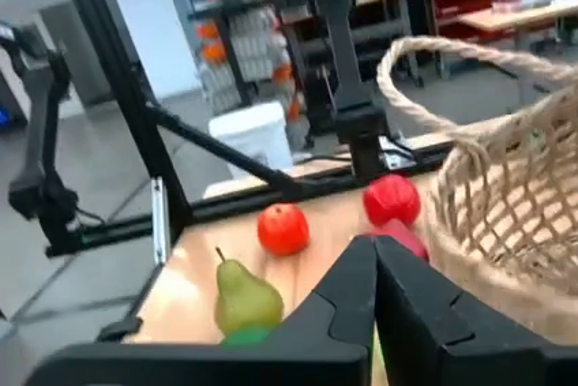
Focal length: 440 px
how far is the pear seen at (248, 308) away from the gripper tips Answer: 38.4 centimetres
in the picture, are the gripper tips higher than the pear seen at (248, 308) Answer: yes
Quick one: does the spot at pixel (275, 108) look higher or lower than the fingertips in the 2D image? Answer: higher
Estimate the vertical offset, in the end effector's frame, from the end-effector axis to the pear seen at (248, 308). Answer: down by 23.6 centimetres
